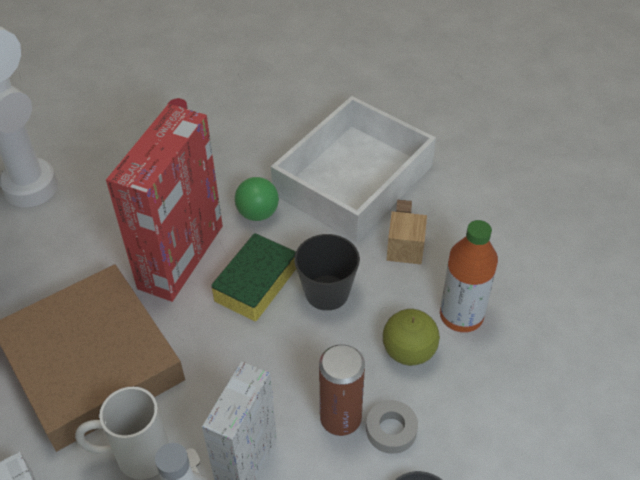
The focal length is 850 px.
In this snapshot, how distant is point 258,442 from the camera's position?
98.1 cm

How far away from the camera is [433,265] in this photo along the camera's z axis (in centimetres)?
123.3

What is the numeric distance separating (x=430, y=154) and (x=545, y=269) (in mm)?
257

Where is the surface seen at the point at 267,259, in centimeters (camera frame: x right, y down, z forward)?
(-7.4, 2.7, 119.3)

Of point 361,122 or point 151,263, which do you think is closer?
point 151,263

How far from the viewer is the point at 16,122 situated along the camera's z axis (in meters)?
1.20

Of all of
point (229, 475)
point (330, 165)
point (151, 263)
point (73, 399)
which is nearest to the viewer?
point (229, 475)

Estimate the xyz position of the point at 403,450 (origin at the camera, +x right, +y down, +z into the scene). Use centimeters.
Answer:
(10.3, 25.9, 104.2)

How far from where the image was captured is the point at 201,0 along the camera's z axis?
1.67 m

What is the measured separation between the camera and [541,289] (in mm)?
1204

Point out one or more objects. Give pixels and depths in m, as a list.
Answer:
- ball (256,199): 1.242 m
- can (341,389): 0.967 m

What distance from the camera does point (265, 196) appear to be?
124.5cm

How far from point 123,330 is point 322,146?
1.505 ft

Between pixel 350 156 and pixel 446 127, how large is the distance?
17.8 centimetres

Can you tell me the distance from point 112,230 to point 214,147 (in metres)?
0.23

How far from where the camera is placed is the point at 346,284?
1133 millimetres

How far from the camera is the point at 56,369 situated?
3.503 feet

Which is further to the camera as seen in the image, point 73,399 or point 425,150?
point 425,150
